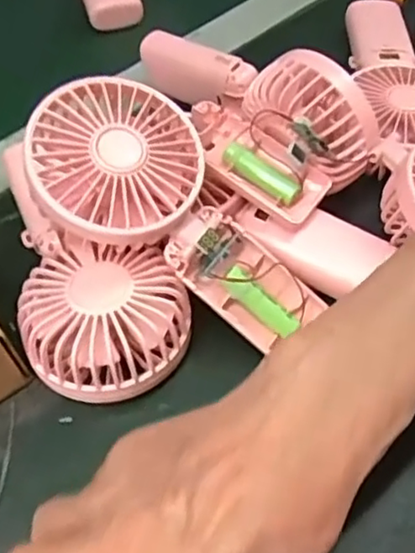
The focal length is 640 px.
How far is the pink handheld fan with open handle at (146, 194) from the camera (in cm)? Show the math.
Opposite edges: (71, 81), (267, 353)
Real size ~ 18.2 cm
Apparent size = sqrt((267 - 71)**2 + (353 - 81)**2) = 335 px
Depth = focal length * real size / apparent size = 640 * 18.2 / 335 = 34.8 cm
